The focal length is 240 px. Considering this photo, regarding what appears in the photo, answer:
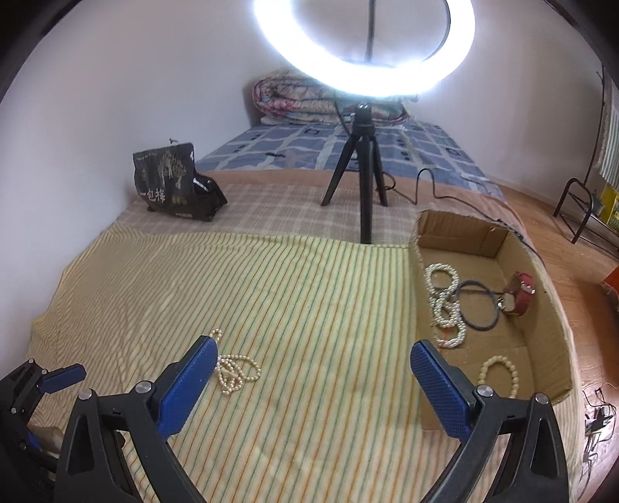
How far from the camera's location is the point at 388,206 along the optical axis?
419 millimetres

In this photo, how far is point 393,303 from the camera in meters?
0.263

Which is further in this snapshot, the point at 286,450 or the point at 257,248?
the point at 257,248

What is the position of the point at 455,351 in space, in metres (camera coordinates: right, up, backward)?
(0.150, -0.087, -0.207)

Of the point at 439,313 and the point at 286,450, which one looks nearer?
the point at 286,450

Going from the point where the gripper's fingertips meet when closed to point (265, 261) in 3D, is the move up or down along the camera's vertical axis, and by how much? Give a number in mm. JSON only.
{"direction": "up", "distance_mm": 46}

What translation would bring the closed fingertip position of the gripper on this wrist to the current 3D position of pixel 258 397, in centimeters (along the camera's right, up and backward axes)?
(-5.2, -8.4, -6.8)

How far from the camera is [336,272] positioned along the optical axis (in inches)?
11.79

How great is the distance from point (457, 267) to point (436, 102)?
143.2 cm

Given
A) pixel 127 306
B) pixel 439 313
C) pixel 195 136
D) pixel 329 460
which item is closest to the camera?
pixel 329 460

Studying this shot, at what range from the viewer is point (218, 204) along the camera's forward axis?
420mm

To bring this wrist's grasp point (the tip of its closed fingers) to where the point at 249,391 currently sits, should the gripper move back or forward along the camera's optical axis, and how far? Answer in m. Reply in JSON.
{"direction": "forward", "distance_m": 0.071}

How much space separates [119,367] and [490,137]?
1973 millimetres

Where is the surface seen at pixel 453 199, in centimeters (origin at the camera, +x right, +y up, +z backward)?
(30.5, 14.9, -43.2)

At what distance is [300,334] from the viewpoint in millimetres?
242

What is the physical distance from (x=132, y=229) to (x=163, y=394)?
0.484 meters

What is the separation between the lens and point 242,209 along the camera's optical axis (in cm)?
42.0

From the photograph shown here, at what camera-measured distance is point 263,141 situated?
2.576 feet

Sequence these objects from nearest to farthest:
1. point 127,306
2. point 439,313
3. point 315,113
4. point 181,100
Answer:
point 439,313, point 127,306, point 181,100, point 315,113

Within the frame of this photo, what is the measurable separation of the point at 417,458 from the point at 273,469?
127 mm

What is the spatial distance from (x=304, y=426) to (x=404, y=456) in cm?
9.5

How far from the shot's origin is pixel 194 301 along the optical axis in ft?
0.907

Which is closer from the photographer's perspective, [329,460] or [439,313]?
[329,460]

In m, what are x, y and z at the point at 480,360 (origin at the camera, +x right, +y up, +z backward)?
(0.181, -0.098, -0.194)

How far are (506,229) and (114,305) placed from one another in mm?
603

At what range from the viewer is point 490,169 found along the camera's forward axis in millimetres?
1241

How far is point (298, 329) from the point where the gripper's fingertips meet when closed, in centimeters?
12.1
